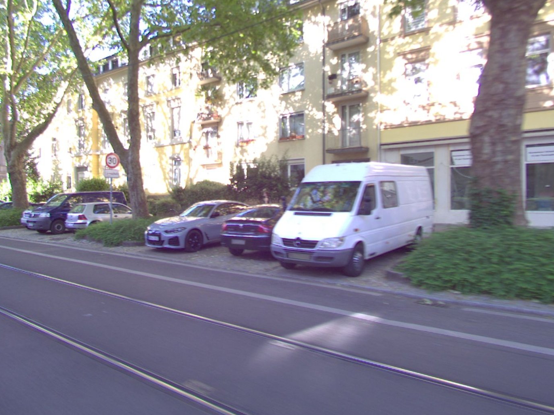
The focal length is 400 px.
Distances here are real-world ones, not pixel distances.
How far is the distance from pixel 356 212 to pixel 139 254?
678 centimetres

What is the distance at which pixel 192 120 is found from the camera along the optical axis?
94.9ft

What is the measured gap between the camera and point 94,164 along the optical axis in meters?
35.9

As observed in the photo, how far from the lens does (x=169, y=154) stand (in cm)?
3044

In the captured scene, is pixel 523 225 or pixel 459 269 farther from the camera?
pixel 523 225

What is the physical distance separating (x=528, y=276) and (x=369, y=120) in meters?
15.5

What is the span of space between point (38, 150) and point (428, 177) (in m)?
45.0

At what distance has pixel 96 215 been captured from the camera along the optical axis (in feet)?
55.2

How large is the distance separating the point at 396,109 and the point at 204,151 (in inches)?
532

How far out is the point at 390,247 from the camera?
10.1 metres

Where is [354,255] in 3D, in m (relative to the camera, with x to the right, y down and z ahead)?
(1.57, 0.94, 8.43)

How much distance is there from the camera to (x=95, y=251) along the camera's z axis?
12.8 meters

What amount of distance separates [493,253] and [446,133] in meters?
13.2

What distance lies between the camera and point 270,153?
2504 cm

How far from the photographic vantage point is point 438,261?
770cm

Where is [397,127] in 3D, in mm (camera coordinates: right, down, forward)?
(5921, -3877, 20619)

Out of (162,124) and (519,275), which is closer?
(519,275)

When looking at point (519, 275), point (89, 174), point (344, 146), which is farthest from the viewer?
point (89, 174)

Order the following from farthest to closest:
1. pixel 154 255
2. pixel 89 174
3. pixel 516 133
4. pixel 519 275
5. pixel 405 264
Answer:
pixel 89 174 > pixel 154 255 > pixel 405 264 > pixel 516 133 > pixel 519 275

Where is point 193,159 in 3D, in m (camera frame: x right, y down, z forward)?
(-6.16, -3.42, 29.00)

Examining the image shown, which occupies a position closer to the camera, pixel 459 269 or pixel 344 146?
pixel 459 269

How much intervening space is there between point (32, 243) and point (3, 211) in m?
9.09

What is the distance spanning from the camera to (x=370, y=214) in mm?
8681
